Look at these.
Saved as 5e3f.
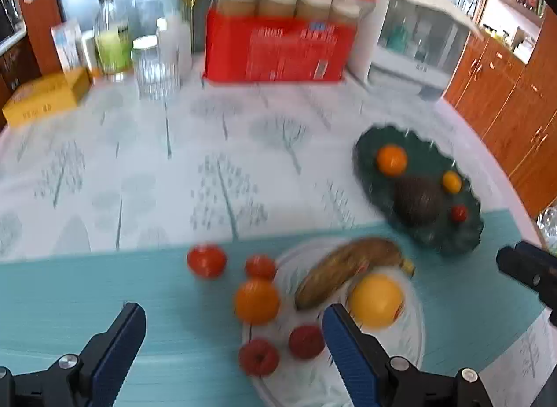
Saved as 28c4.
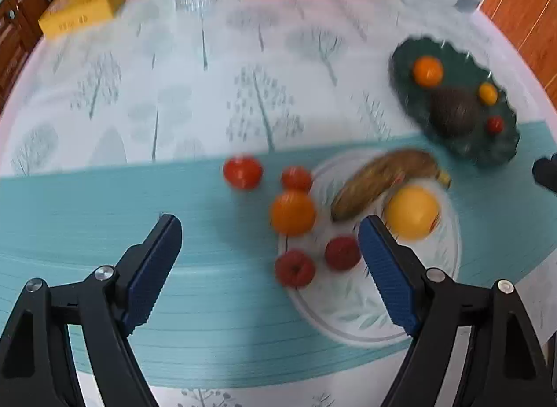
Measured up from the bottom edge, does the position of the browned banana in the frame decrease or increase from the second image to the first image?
decrease
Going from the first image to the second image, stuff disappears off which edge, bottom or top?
top
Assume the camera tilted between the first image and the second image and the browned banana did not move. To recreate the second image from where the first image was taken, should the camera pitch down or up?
down
